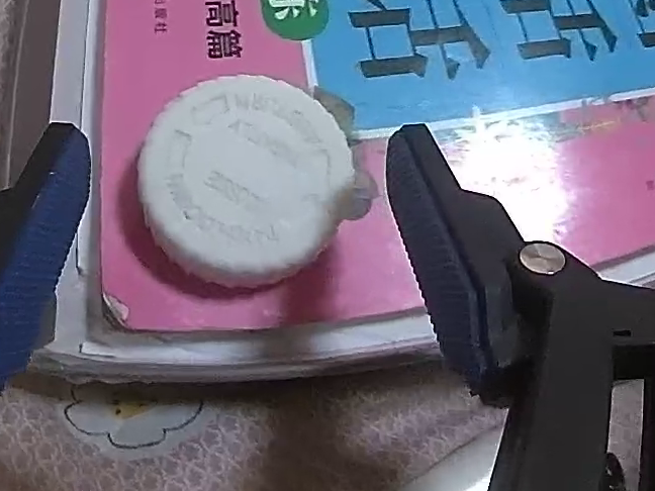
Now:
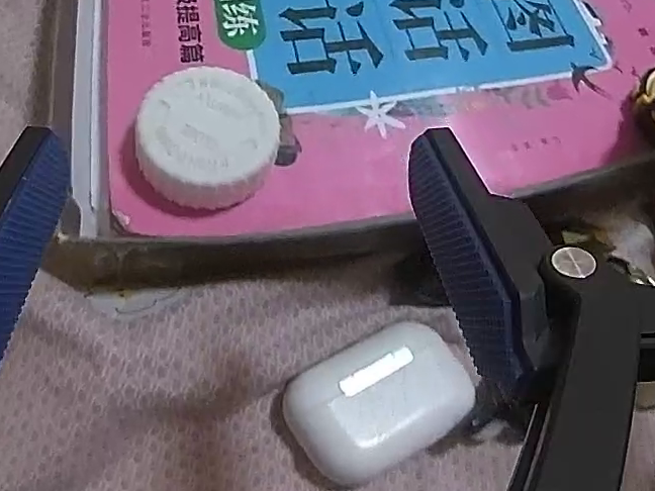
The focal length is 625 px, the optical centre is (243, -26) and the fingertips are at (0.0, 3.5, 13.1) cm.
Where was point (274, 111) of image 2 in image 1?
[342, 141]
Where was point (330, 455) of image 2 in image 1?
out of view
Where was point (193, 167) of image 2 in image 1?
[224, 239]
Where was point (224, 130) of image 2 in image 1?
[272, 181]
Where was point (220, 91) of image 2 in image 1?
[266, 115]
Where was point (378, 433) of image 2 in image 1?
out of view
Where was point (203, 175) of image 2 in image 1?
[239, 252]
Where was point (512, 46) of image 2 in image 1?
[645, 40]
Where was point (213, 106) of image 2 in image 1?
[255, 140]
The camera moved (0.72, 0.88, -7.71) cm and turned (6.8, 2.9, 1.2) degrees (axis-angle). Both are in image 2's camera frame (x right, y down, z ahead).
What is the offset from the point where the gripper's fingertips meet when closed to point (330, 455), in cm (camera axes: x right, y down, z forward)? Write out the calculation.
Same point in image 1: out of view, so can't triangulate
Depth: about 14.1 cm
Right of the camera: about 2.5 cm
Down from the camera: about 14.0 cm
Offset = (right, down, depth) - fingertips = (2.5, 14.0, 14.1) - (0.0, 3.5, 13.1) = (2.5, 10.5, 1.0) cm
Would closing now pinch that exact spot? no
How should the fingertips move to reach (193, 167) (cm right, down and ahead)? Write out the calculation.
Same point in image 1: (224, 239)
Lens distortion: noticeable, but triangulation still works here
Without the rotation = (224, 239) rotated by (-6.8, -2.9, -1.2) degrees = (197, 333)
Shift in y = 333 - 167 = 166 px
Pixels from centre = 333 - (-26) = 359 px
Depth = (focal length * move down - pixels from centre * move ahead) / shift = (625 * 0.88 - 359 * (-7.71)) / 166 = (550 - (-2767.89)) / 166 = 3317.89 / 166 = 20.0 cm
Right of the camera: about -1.7 cm
Down from the camera: about 6.4 cm
Offset = (right, down, depth) - fingertips = (-1.7, 6.4, 20.0) - (0.0, 3.5, 13.1) = (-1.7, 2.9, 6.9) cm
Would closing now pinch that exact spot? no
